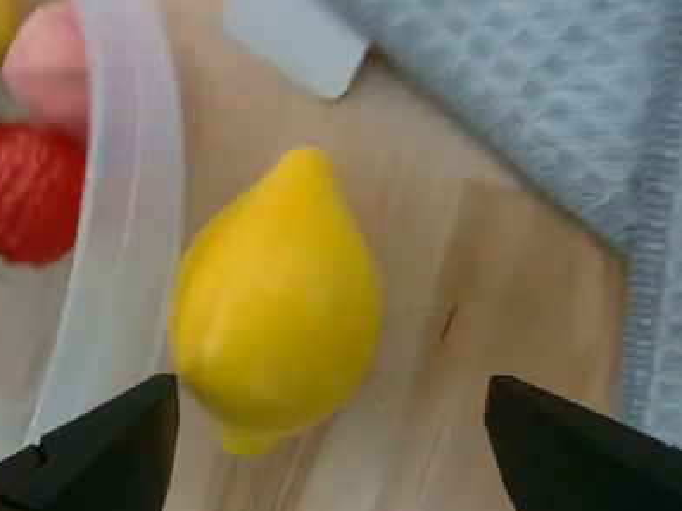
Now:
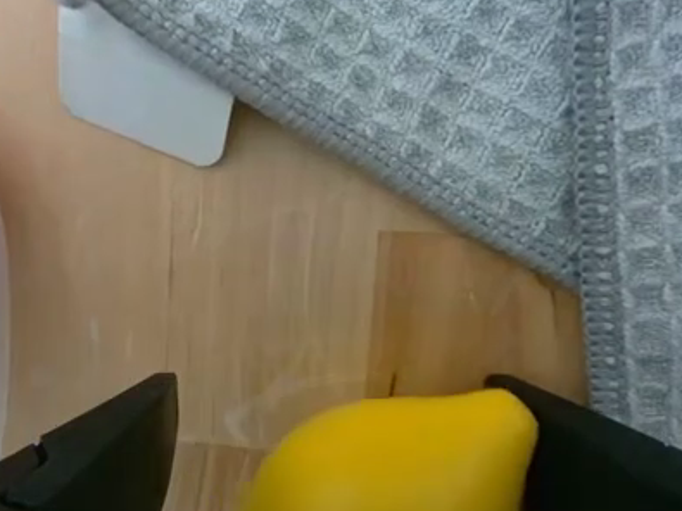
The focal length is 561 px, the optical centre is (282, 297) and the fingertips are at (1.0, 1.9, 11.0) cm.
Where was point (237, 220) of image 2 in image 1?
[346, 151]
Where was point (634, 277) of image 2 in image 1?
[681, 252]
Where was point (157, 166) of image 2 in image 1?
[288, 94]
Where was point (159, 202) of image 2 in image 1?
[284, 128]
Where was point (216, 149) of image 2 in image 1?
[342, 85]
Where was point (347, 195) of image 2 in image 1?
[445, 144]
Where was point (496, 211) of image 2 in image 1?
[572, 177]
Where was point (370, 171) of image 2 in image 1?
[470, 125]
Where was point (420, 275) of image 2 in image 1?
[493, 223]
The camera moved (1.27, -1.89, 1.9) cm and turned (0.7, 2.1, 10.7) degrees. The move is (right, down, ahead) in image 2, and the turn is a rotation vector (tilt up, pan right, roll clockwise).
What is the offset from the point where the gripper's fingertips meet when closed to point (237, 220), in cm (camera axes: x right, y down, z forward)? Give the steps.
Same point in image 1: (346, 151)
Lens distortion: small
With the camera's turn undone = (346, 151) rotated by (-0.7, -2.1, -10.7) degrees = (298, 151)
Parallax in y = 151 - 220 = -69 px
Pixels from centre = 151 - 297 = -146 px
Depth = (focal length × move down - pixels from centre × move ahead) / parallax = (561 × (-1.89) - (-146) × 1.9) / (-69) = (-1060.29 - (-277.4)) / (-69) = -782.89 / (-69) = 11.3 cm
Right of the camera = (x - centre x) × depth / focal length = (237 - 282) × 11.3 / 561 = -0.9 cm
Down from the camera = (y - centre y) × depth / focal length = (220 - 297) × 11.3 / 561 = -1.6 cm
From the fingertips = (right, down, depth) - fingertips = (-0.9, -1.6, 11.3) - (1.0, 1.9, 11.0) = (-1.9, -3.5, 0.3) cm
If I closed now, would that point be between the fingertips? no
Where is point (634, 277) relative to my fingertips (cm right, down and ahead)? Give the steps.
Same point in image 1: (681, 252)
Lens distortion: small
With the camera's turn undone = (681, 252) rotated by (-0.7, -2.1, -10.7) degrees = (636, 190)
Parallax in y = 190 - 277 = -87 px
Pixels from centre = 190 - 297 = -107 px
Depth = (focal length × move down - pixels from centre × move ahead) / parallax = (561 × (-1.89) - (-107) × 1.9) / (-87) = (-1060.29 - (-203.3)) / (-87) = -856.99 / (-87) = 9.9 cm
Right of the camera = (x - centre x) × depth / focal length = (634 - 282) × 9.9 / 561 = 6.2 cm
Down from the camera = (y - centre y) × depth / focal length = (277 - 297) × 9.9 / 561 = -0.4 cm
From the fingertips = (right, down, depth) - fingertips = (6.2, -0.4, 9.9) - (1.0, 1.9, 11.0) = (5.2, -2.3, -1.1) cm
If I closed now, would that point be between the fingertips? no
